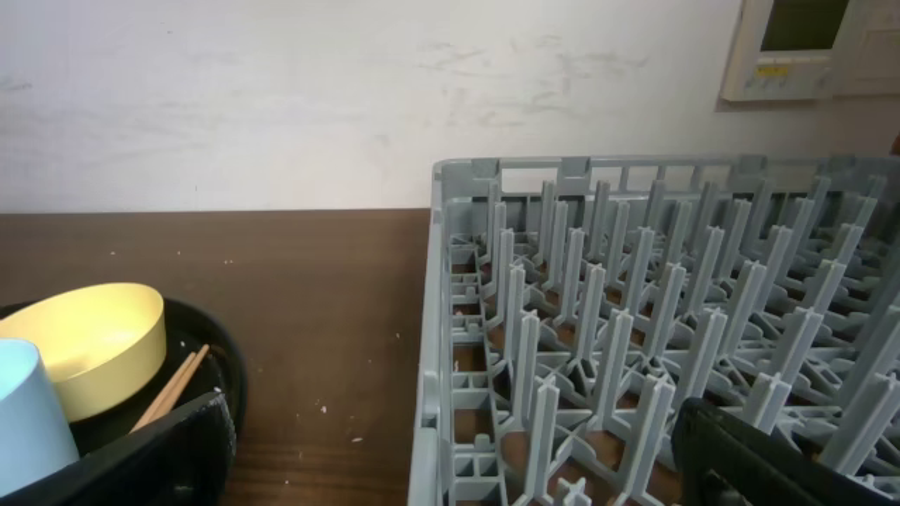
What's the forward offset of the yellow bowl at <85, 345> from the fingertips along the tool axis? ~22.7 cm
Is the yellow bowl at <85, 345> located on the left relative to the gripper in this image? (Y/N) Y
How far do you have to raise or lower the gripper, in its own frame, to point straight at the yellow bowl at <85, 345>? 14.9 cm down
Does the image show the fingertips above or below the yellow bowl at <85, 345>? below
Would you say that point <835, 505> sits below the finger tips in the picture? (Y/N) Y
